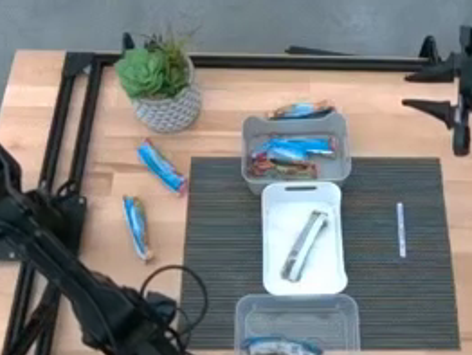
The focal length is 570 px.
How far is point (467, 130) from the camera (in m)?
0.784
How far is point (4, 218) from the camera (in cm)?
64.9
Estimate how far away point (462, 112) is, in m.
0.803
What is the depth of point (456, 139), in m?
0.782
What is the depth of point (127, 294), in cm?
74.0
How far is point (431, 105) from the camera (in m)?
0.823
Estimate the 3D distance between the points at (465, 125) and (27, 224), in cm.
56.9
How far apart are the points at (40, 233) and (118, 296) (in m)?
0.125
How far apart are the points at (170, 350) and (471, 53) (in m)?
0.589
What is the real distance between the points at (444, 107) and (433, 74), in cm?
5.8
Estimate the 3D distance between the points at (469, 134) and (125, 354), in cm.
54.4
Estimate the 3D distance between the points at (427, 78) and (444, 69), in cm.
3.2
